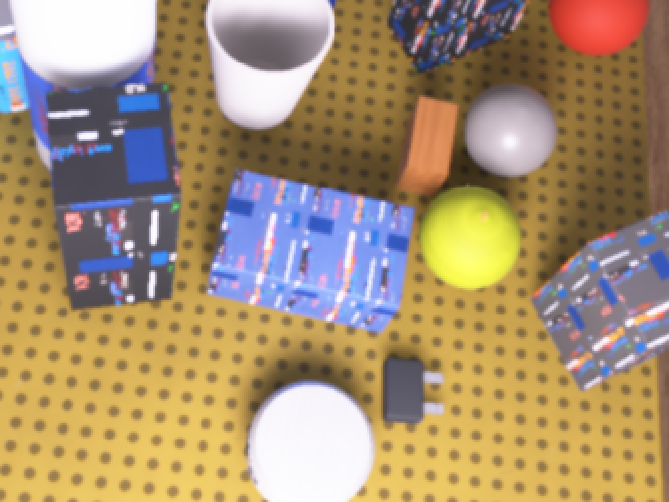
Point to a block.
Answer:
[425, 147]

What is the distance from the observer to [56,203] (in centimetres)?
61.6

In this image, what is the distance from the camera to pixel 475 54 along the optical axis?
0.925 m

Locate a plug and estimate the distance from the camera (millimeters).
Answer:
(405, 391), 800 millimeters

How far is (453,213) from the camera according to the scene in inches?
31.41

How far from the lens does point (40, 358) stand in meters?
0.780

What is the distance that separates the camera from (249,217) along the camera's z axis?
30.35 inches

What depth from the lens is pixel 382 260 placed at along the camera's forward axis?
77.6 cm

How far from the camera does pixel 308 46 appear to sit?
0.833 metres

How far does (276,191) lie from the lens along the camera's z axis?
30.75 inches

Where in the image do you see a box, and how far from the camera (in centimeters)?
(114, 193), 62.4 centimeters
